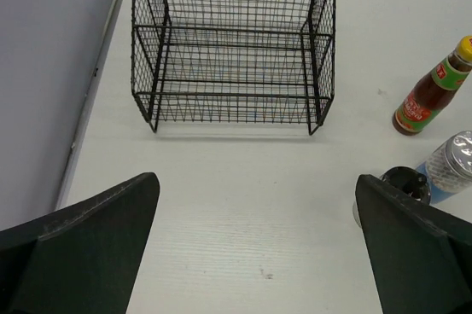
fingertip proximity winner the sauce bottle at (435, 90) vs the silver-lidded jar at (467, 158):
the silver-lidded jar
